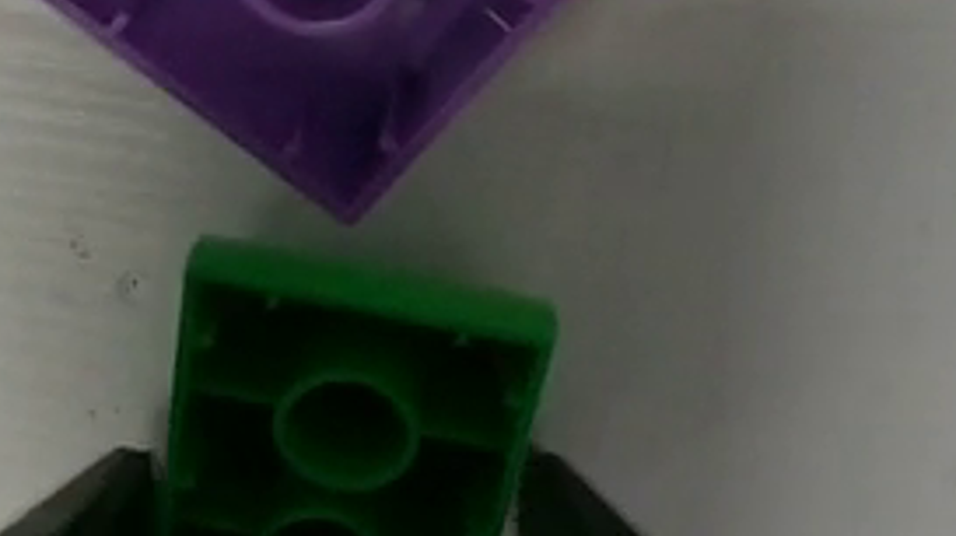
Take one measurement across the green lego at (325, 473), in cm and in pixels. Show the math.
True span ≈ 3.1 cm
Endpoints: (168, 443), (505, 509)
Apparent span = √((505 − 168)² + (509 − 443)²) = 343 px
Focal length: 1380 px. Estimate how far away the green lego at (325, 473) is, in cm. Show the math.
Distance = focal length × true span / apparent span = 1380 × 3.1 / 343 = 12.5 cm
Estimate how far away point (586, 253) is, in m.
0.135
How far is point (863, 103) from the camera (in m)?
0.124
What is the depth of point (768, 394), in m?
0.142
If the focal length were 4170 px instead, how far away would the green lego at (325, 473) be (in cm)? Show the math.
Distance = focal length × true span / apparent span = 4170 × 3.1 / 343 = 37.7 cm
